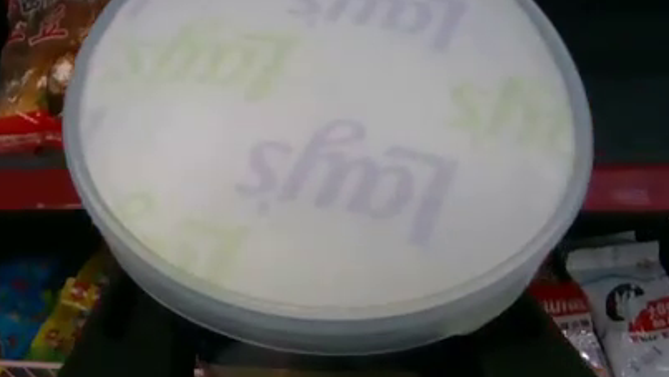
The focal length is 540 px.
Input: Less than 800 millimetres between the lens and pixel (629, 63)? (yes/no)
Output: Yes.
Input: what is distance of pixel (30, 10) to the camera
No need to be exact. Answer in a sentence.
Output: The distance from the camera to pixel (30, 10) comes out to 554 millimetres.
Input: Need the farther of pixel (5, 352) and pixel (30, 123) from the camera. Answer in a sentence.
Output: Out of pixel (5, 352) and pixel (30, 123), the one further from the camera is pixel (5, 352).
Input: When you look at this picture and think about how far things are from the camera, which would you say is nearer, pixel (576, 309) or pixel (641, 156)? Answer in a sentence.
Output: Measured from the camera, the closer of pixel (576, 309) and pixel (641, 156) is pixel (641, 156).
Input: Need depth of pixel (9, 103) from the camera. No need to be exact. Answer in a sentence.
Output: In camera coordinates, pixel (9, 103) has a depth of 517 millimetres.
